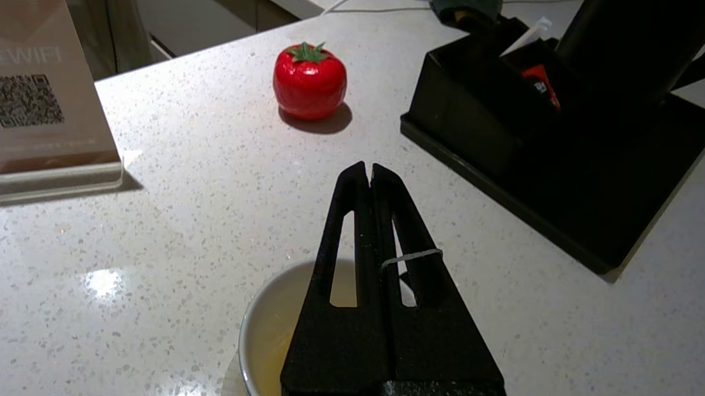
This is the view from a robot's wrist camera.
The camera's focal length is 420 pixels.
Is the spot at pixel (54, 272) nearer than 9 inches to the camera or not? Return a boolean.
False
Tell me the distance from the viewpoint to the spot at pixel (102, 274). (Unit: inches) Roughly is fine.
12 inches
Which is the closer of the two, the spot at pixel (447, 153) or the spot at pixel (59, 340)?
The spot at pixel (59, 340)
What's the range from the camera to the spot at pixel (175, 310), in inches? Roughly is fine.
11 inches
